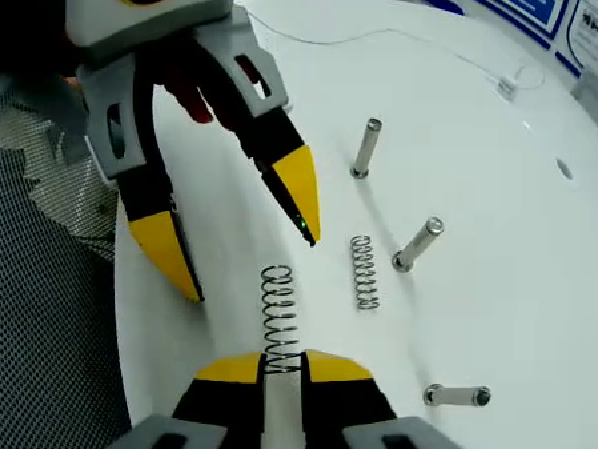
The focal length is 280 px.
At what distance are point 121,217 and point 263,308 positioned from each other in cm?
14.7

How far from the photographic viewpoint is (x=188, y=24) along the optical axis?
10.0 cm

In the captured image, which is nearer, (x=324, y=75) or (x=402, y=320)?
(x=402, y=320)

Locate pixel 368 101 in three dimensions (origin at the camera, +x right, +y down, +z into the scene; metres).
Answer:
(0.084, -0.145, 0.304)

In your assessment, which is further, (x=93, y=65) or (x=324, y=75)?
(x=324, y=75)

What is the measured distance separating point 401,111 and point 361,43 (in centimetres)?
19.8

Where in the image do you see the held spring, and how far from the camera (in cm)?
[277, 315], 18.1 cm

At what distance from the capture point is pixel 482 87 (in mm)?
371

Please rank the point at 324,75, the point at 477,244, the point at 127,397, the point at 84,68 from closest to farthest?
the point at 84,68 < the point at 127,397 < the point at 477,244 < the point at 324,75

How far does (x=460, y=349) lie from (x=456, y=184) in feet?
0.521

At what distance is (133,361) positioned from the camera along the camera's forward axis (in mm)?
155

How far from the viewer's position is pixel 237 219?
216 millimetres

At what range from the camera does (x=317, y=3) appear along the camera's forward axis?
52.1 cm

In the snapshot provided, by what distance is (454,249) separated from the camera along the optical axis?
0.213 m

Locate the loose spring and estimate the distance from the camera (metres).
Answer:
(362, 271), 0.200 metres

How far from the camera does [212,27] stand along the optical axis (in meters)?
0.107

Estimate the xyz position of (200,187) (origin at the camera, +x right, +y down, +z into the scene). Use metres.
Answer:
(-0.084, -0.032, 0.229)

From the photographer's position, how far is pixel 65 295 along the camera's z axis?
171 millimetres

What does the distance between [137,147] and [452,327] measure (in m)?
0.231
